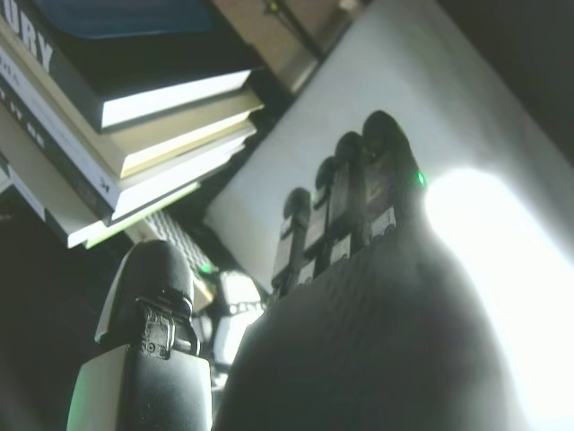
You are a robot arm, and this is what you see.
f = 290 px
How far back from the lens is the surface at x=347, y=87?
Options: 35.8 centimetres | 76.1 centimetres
35.8 centimetres

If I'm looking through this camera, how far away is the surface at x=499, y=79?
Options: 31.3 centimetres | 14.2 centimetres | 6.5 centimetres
31.3 centimetres

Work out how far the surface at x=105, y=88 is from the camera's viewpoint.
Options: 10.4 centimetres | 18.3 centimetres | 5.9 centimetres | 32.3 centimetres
18.3 centimetres

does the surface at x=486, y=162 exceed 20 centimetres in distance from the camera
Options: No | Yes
Yes

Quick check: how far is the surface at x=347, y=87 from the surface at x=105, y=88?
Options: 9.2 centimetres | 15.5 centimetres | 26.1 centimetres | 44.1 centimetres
26.1 centimetres

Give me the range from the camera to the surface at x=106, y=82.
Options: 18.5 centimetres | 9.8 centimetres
18.5 centimetres

